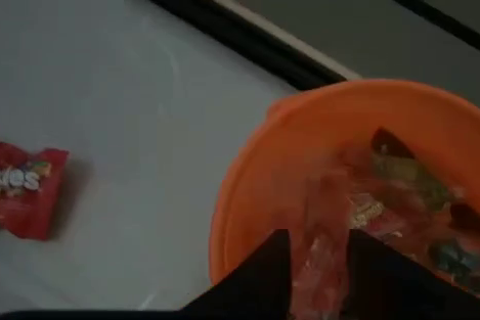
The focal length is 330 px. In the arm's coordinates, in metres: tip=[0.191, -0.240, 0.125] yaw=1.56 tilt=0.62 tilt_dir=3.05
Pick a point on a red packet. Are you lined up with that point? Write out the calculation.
Red packet: pixel (11, 178)
Where the gripper would land, going straight down: (294, 260)
Gap right in the picture ≈ -0.186 m
Gap up in the picture ≈ 0.048 m
Picture right, in the arm's axes = (cos(yaw), sin(yaw)) = (cos(1.56), sin(1.56)) = (0.011, 1.000)
Picture up, in the arm's axes = (-sin(yaw), cos(yaw)) = (-1.000, 0.011)
Move = gap right × picture right + gap up × picture up = -0.186 × (0.011, 1.000) + 0.048 × (-1.000, 0.011) = (-0.050, -0.185) m
Target = tip + move = (0.191, -0.240) + (-0.050, -0.185) = (0.141, -0.425) m
Distance to move = √((-0.050)² + (-0.185)²) = 0.192 m
Lined up (within 0.02 m)? 0.192 ≥ 0.02, so no
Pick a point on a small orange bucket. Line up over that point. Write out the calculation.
Small orange bucket: pixel (468, 149)
Where the gripper would land, going straight down: (294, 260)
Gap right in the picture ≈ 0.080 m
Gap up in the picture ≈ 0.050 m
Picture right, in the arm's axes = (cos(yaw), sin(yaw)) = (cos(1.56), sin(1.56)) = (0.011, 1.000)
Picture up, in the arm's axes = (-sin(yaw), cos(yaw)) = (-1.000, 0.011)
Move = gap right × picture right + gap up × picture up = 0.080 × (0.011, 1.000) + 0.050 × (-1.000, 0.011) = (-0.049, 0.081) m
Target = tip + move = (0.191, -0.240) + (-0.049, 0.081) = (0.142, -0.159) m
Distance to move = √((-0.049)² + 0.081²) = 0.095 m
Lined up to begin with (within 0.02 m)? 0.095 ≥ 0.02, so no
